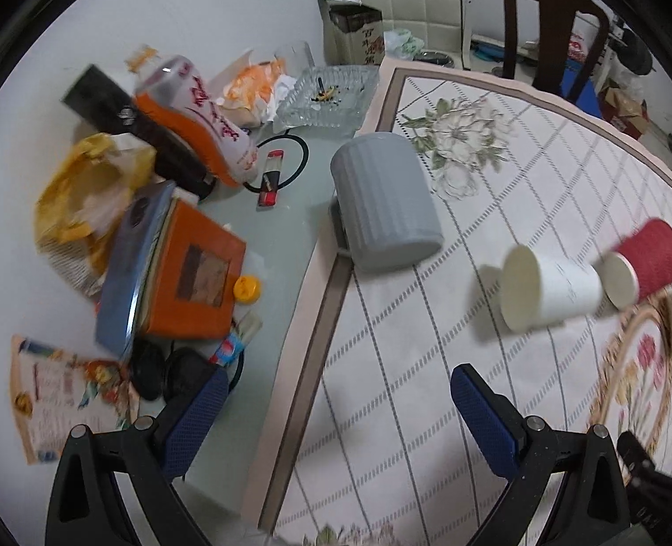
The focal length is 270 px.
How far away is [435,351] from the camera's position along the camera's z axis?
0.748 ft

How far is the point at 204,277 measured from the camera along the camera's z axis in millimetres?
241

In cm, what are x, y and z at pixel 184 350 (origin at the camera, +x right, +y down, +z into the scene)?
(-18.1, 9.0, 27.8)

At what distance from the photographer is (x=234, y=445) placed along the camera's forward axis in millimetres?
249

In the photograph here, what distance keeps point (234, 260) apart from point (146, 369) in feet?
0.67

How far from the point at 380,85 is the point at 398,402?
1.347ft

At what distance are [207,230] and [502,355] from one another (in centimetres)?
30.4

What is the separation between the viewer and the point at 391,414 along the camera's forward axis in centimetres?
22.1

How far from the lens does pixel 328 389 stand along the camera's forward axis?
0.24 m

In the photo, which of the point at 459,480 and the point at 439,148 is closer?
the point at 459,480

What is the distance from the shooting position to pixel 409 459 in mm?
204

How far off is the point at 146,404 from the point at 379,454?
33.0 cm

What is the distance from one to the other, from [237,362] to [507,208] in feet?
1.12

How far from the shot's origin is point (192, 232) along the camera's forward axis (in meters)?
0.22

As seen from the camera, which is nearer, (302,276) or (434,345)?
(434,345)

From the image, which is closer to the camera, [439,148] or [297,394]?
[297,394]

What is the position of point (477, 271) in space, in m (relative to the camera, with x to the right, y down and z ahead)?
(0.137, -0.003, 0.237)

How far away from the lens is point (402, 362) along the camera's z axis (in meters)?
0.23

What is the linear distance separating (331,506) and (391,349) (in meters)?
0.18

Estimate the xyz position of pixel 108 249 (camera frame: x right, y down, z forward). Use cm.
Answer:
(-24.1, -2.8, 21.2)

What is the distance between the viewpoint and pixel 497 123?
0.27 meters
